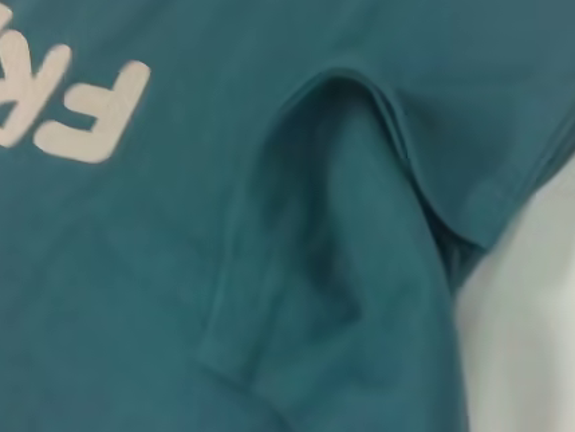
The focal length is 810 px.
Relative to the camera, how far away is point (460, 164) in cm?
27.5

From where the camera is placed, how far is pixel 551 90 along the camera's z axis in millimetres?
285

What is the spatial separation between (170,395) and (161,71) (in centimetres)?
12.8

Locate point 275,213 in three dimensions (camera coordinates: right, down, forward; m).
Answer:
(-0.004, -0.001, 0.282)

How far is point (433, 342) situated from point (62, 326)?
12.9cm

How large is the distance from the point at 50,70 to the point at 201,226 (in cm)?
9.9

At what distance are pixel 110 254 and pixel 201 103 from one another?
0.067 meters

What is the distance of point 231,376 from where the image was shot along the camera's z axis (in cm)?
26.4

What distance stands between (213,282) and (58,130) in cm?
9.3

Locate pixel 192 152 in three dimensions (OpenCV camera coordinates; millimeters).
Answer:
(-36, -24, 303)

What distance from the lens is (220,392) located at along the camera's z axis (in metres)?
0.262

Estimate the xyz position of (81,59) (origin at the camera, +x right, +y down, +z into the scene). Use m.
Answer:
(-0.083, -0.063, 0.331)

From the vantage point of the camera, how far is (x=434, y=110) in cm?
28.8

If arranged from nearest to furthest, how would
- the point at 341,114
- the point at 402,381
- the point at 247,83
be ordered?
the point at 402,381, the point at 341,114, the point at 247,83

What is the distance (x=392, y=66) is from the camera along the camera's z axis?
30.3cm

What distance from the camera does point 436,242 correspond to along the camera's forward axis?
26.6 cm

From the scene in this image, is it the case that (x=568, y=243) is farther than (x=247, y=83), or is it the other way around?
(x=247, y=83)

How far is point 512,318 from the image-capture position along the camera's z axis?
258 mm

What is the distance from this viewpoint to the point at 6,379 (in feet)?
0.915

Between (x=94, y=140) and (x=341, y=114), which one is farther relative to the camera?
(x=94, y=140)

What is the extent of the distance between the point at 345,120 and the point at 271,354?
0.269ft

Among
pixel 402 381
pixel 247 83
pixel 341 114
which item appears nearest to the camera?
pixel 402 381
